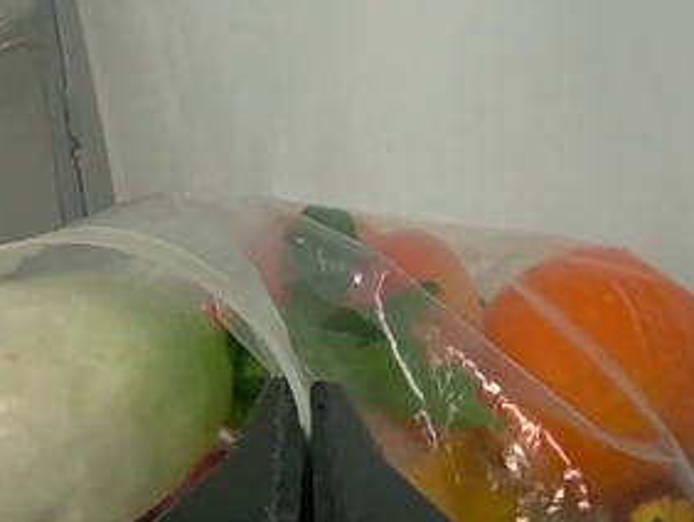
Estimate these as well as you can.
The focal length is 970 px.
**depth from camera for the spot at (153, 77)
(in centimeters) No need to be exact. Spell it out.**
Fifty-six centimetres

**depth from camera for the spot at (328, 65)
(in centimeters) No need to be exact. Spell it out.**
Fifty-one centimetres

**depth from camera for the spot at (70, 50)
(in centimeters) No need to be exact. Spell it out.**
Fifty-eight centimetres

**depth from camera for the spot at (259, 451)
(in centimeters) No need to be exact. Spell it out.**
Eleven centimetres

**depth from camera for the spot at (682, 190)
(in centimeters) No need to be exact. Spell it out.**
Thirty-eight centimetres

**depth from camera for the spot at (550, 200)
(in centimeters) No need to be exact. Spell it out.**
Forty centimetres

